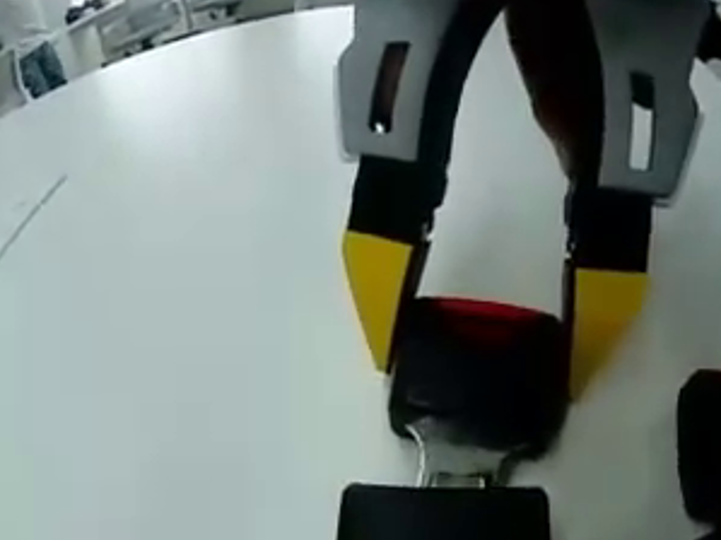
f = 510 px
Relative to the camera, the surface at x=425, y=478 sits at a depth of 14.4 cm.
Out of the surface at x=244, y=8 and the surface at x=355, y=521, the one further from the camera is the surface at x=244, y=8.
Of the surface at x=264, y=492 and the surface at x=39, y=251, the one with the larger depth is the surface at x=39, y=251.
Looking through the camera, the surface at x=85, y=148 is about 42.0 cm away.
